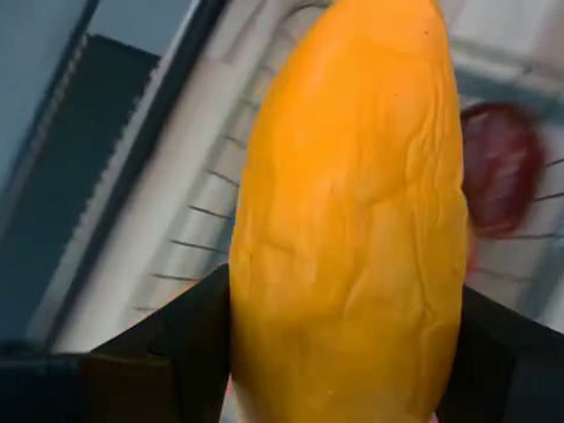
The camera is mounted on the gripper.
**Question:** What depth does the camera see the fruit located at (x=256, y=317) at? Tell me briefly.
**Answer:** It's about 75 mm away.

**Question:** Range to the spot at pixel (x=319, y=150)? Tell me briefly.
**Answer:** About 69 mm.

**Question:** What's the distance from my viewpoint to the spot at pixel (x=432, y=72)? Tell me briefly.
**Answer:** Looks like 71 mm.

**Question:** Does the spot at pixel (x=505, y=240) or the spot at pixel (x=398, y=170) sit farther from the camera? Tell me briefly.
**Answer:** It's the spot at pixel (x=505, y=240).

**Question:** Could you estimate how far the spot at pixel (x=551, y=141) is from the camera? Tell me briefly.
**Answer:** Depth: 316 mm.

